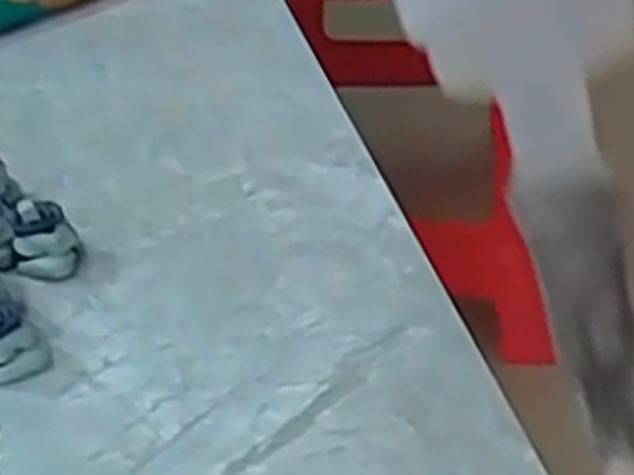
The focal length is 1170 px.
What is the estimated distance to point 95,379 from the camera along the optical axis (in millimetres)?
196

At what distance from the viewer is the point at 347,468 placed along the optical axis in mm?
179

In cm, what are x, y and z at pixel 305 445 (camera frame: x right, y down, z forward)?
(-0.2, 3.3, 18.3)

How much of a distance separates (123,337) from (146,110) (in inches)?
2.69

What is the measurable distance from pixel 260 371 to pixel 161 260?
36 millimetres

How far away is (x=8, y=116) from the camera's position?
25.7 centimetres

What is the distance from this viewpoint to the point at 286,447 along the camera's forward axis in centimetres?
18.2

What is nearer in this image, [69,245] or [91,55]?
[69,245]

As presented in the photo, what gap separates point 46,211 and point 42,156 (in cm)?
3.6

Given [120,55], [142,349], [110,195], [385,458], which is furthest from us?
[120,55]

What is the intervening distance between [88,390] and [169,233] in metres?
0.04

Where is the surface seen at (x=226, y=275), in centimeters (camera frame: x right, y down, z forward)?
(-1.7, 0.7, 21.5)

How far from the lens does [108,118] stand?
256 millimetres

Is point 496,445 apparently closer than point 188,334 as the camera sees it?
Yes

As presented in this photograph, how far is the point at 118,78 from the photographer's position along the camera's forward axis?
0.27 m

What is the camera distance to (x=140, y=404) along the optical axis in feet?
0.63

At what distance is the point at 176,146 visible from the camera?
245 millimetres

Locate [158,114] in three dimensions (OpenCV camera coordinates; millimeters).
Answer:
(-34, -27, 254)

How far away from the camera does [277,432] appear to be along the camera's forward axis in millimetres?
185

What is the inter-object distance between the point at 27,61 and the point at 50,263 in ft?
0.27

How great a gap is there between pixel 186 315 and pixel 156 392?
19 millimetres

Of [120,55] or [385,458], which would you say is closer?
[385,458]

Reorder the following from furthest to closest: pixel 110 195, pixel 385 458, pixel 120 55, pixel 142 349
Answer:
pixel 120 55, pixel 110 195, pixel 142 349, pixel 385 458
